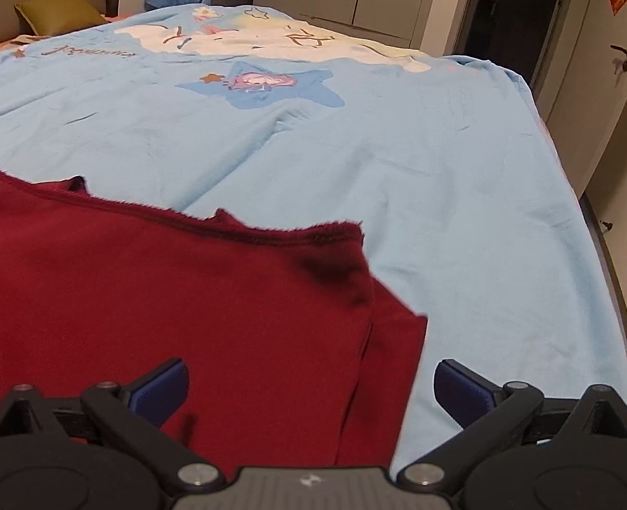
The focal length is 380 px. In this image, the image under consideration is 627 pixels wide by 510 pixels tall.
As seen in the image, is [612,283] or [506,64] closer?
[612,283]

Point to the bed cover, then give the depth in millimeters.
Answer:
(464, 220), 365 millimeters

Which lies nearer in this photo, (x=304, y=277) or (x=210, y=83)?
(x=304, y=277)

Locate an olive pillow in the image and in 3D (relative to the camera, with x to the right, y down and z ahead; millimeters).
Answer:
(58, 12), at (-1201, -1167, 1262)

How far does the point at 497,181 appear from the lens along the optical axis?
17.16 inches

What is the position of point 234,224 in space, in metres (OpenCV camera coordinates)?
(-0.059, -0.023, 0.282)

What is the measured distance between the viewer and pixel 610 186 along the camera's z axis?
69.44 inches

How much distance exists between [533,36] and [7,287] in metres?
4.216

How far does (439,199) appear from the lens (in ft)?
1.279

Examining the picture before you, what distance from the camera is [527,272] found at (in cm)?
31.3

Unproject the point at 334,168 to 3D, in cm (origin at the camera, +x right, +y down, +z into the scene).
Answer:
(2.2, -9.1, 40.2)

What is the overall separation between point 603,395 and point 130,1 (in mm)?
2914

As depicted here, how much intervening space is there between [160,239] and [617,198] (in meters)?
2.298

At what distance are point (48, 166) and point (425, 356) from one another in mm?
427

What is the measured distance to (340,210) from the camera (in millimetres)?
349

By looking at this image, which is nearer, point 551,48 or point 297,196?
point 297,196

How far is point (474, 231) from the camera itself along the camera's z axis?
0.352 meters

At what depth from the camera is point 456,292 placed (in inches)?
11.23

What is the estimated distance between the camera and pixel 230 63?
0.721 meters
